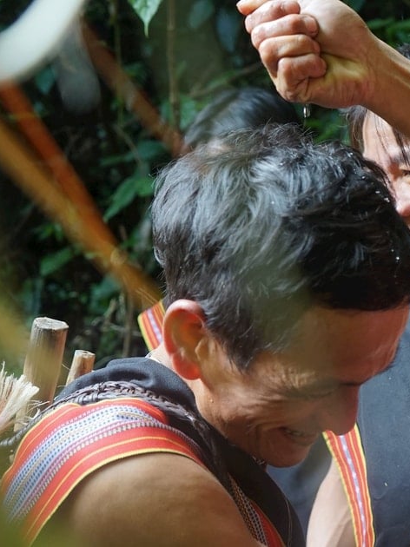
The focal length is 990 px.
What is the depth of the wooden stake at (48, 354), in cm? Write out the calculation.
Endpoints: (55, 319), (39, 401)
Real span ≈ 9.9 cm
Apparent span = √((55 - 39)² + (401 - 319)²) = 84 px
Depth = focal length × real span / apparent span = 990 × 9.9 / 84 = 116.7 cm
